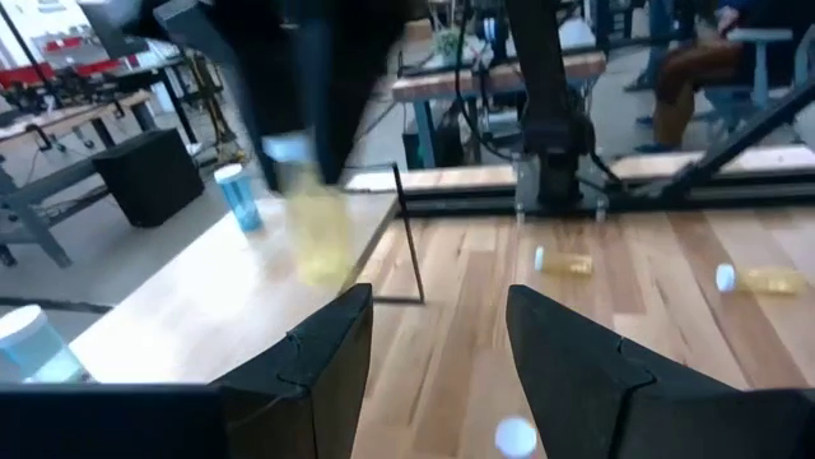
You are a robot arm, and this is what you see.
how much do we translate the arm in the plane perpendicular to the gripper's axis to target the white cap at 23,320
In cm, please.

Left by 23.0 cm and down by 7.0 cm

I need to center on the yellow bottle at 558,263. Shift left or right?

Right

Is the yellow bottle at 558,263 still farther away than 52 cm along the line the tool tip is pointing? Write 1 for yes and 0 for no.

0

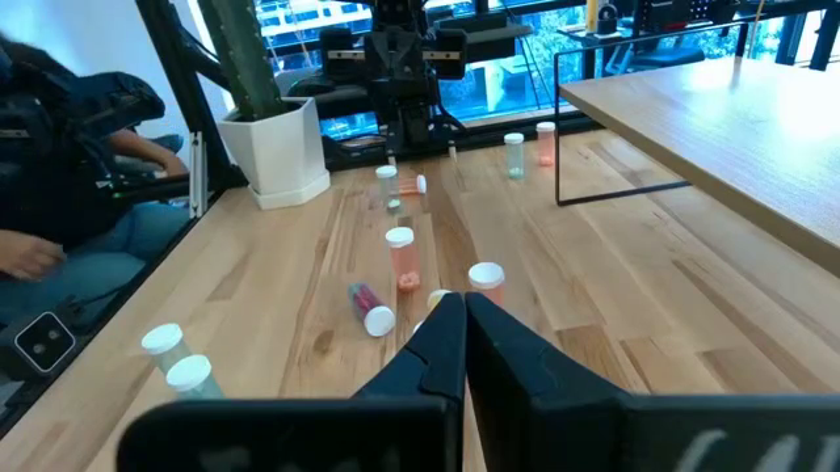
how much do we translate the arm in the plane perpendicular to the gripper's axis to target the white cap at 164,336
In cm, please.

Left by 20.8 cm and down by 12.4 cm

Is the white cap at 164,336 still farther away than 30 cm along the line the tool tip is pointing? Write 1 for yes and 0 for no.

0

